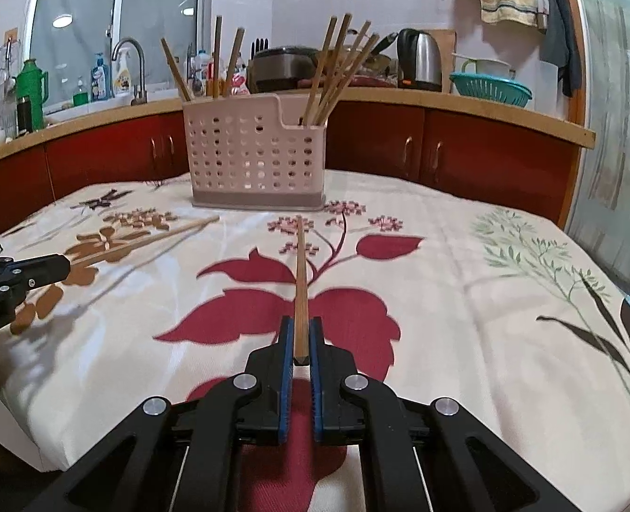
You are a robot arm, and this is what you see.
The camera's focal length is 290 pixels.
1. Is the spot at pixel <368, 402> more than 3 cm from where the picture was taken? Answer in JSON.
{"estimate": true}
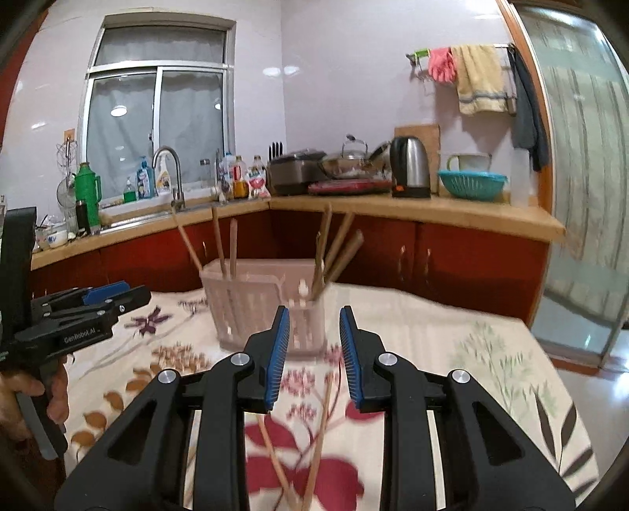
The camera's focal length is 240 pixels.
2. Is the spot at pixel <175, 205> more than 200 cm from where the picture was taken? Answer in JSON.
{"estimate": false}
